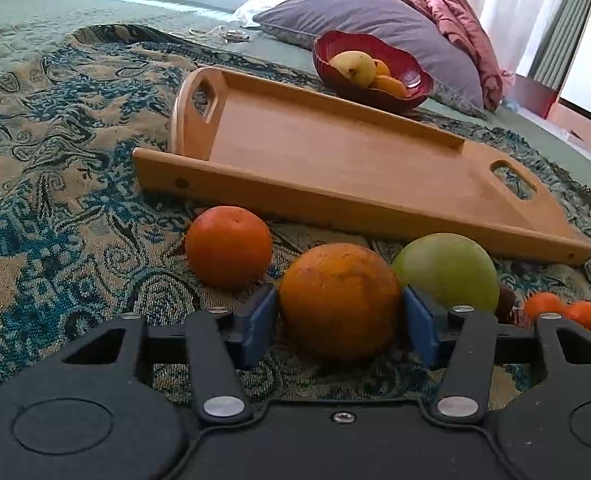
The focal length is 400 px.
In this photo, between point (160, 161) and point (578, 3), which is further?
point (578, 3)

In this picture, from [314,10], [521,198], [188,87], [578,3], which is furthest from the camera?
[578,3]

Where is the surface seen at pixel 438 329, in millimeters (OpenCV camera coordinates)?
(38, 25, 101)

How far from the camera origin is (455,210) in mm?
317

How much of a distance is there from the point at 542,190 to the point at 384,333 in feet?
1.052

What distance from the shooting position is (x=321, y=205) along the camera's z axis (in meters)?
0.235

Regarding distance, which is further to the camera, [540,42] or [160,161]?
[540,42]

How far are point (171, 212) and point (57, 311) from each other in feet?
0.316

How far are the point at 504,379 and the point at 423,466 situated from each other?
0.487ft

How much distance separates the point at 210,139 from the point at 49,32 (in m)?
0.494

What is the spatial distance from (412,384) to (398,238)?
11.8 centimetres

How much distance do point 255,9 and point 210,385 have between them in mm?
1202

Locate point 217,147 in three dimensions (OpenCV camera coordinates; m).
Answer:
(-0.059, -0.068, 0.288)

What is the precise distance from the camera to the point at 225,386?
0.072m

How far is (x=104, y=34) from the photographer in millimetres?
499

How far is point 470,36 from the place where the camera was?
1.017m

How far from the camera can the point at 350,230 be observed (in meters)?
0.249

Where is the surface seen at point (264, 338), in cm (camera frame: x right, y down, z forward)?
(-1.0, 3.1, 12.1)

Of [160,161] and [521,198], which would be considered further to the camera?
[521,198]

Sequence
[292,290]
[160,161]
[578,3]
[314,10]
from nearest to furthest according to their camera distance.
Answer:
[292,290], [160,161], [314,10], [578,3]

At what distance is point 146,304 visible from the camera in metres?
0.156

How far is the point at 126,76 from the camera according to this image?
0.383 meters

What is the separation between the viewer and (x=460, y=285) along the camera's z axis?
6.45 inches
